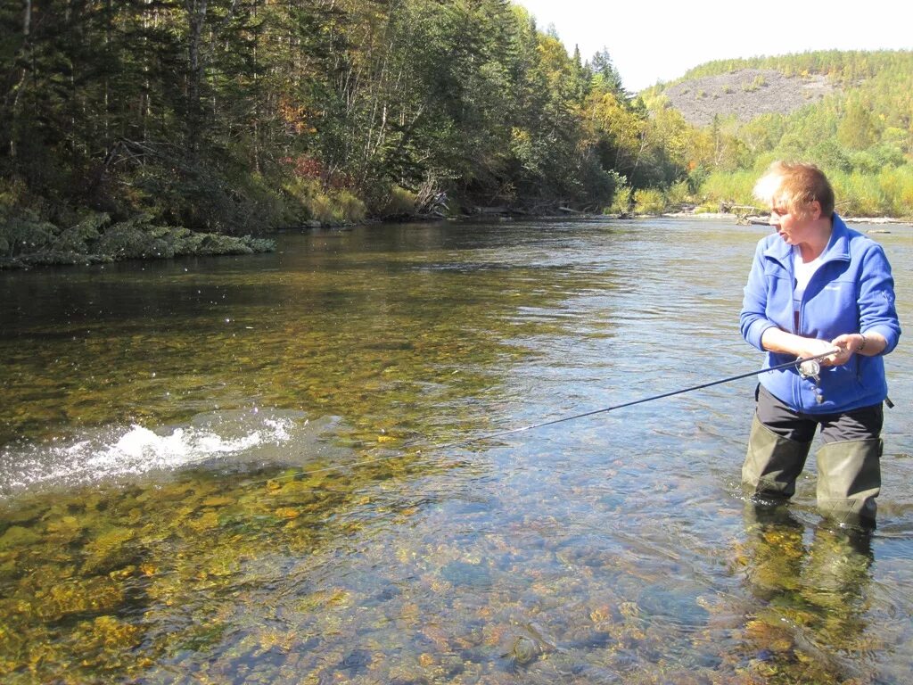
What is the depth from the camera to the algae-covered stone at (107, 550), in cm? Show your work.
Opposite edges: (88, 550), (135, 550)
Physical size parallel to the image plane ≈ 23.9 cm
Size in the image = 135 − 88 = 47 px
Focal length ≈ 760 px
Distance = focal length × physical size / size in the image = 760 × 23.9 / 47 = 386.5 cm
